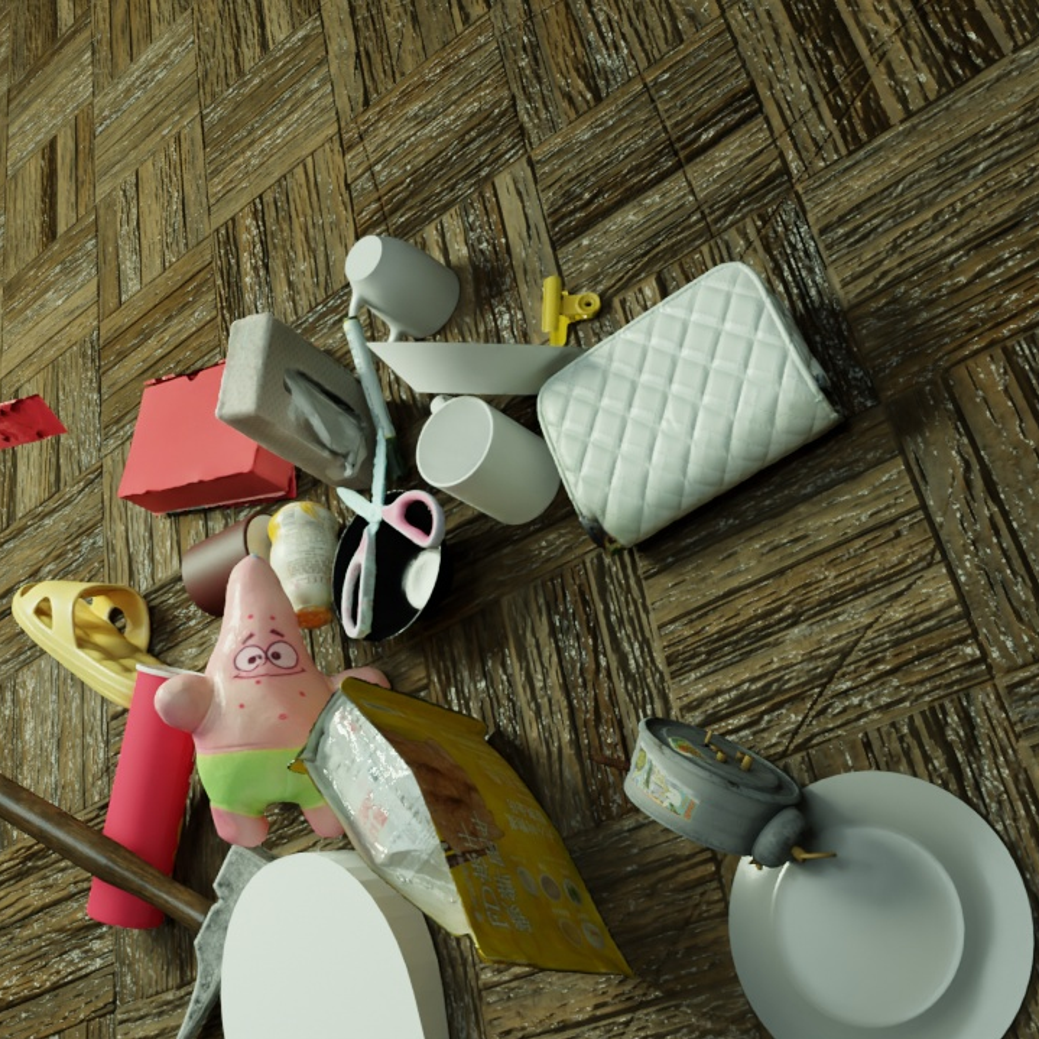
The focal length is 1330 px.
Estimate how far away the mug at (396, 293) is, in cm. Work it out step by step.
Opposite edges: (349, 287), (460, 287)
Actual size across the view ≈ 9.8 cm
Apparent size = 460 − 349 = 111 px
Distance = focal length × actual size ÷ apparent size = 1330 × 9.8 ÷ 111 = 117.4 cm
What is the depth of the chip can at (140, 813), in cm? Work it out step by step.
Opposite edges: (175, 667), (121, 927)
Actual size across the view ≈ 23.3 cm
Apparent size = √((175 − 121)² + (927 − 667)²) = 266 px
Distance = focal length × actual size ÷ apparent size = 1330 × 23.3 ÷ 266 = 116.5 cm
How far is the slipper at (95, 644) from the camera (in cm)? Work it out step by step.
Opposite edges: (12, 597), (132, 694)
Actual size across the view ≈ 15.1 cm
Apparent size = √((132 − 12)² + (694 − 597)²) = 154 px
Distance = focal length × actual size ÷ apparent size = 1330 × 15.1 ÷ 154 = 130.4 cm
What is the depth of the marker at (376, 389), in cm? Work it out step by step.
Opposite edges: (351, 314), (395, 481)
Actual size across the view ≈ 14.9 cm
Apparent size = √((395 − 351)² + (481 − 314)²) = 173 px
Distance = focal length × actual size ÷ apparent size = 1330 × 14.9 ÷ 173 = 114.5 cm
